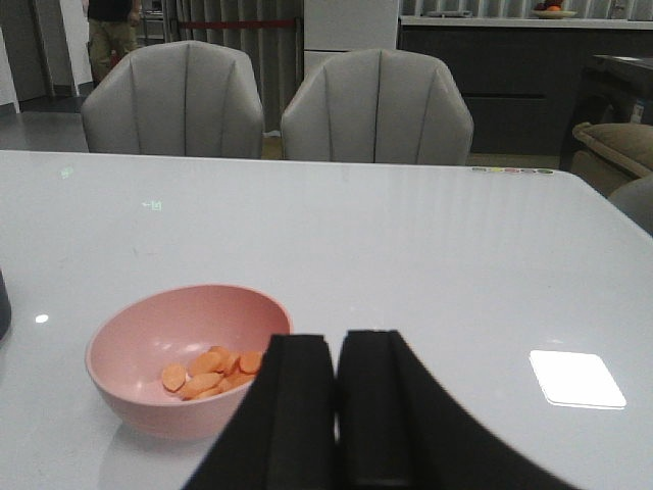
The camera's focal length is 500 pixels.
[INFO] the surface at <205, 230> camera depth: 64 cm.
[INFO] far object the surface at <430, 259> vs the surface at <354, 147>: The surface at <354, 147>.
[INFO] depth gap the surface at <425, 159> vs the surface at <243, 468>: 120 cm.
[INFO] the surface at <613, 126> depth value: 149 cm.
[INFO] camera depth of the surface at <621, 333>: 45 cm.
